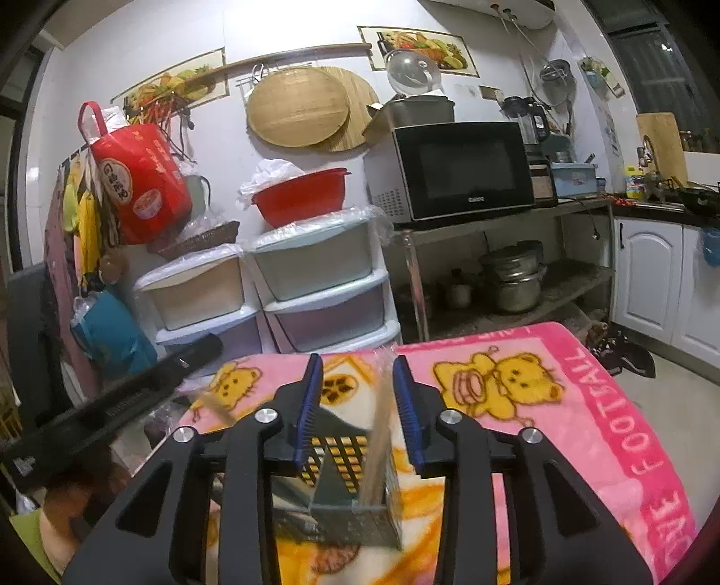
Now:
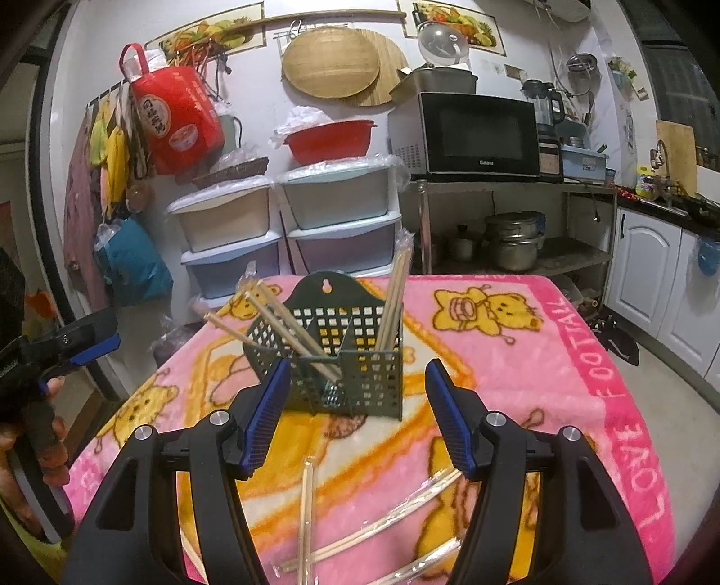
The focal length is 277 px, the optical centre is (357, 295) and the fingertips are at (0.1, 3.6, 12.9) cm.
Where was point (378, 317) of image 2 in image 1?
[360, 446]
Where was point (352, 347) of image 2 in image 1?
[329, 498]
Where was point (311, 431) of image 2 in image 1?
[296, 565]
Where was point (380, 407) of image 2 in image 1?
[374, 541]
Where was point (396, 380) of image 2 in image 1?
[390, 514]
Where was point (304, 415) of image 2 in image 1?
[287, 544]
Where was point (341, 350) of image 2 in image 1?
[316, 503]
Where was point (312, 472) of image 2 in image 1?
out of view
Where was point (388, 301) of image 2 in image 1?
[374, 431]
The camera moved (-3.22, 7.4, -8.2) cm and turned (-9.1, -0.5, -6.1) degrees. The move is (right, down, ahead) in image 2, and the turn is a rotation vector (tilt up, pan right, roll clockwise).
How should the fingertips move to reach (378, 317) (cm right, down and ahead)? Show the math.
Match in image 1: (360, 446)
Lens distortion: too large to triangulate
Estimated depth ≈ 32.9 cm
Right of the camera = (x - centre x) × depth / focal length = (378 - 357) × 32.9 / 277 = 2.5 cm
Down from the camera = (y - centre y) × depth / focal length = (317 - 295) × 32.9 / 277 = 2.6 cm
From the fingertips = (right, down, depth) - fingertips = (2.5, 2.6, 32.9) - (0.1, 3.6, 12.9) = (2.4, -1.0, 20.0) cm
Between the fingers? no
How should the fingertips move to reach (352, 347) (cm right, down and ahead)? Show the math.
Match in image 1: (329, 498)
Lens distortion: too large to triangulate
Estimated depth ≈ 32.3 cm
Right of the camera = (x - centre x) × depth / focal length = (352 - 357) × 32.3 / 277 = -0.6 cm
Down from the camera = (y - centre y) × depth / focal length = (347 - 295) × 32.3 / 277 = 6.1 cm
From the fingertips = (right, down, depth) - fingertips = (-0.6, 6.1, 32.3) - (0.1, 3.6, 12.9) = (-0.7, 2.5, 19.4) cm
Between the fingers? no
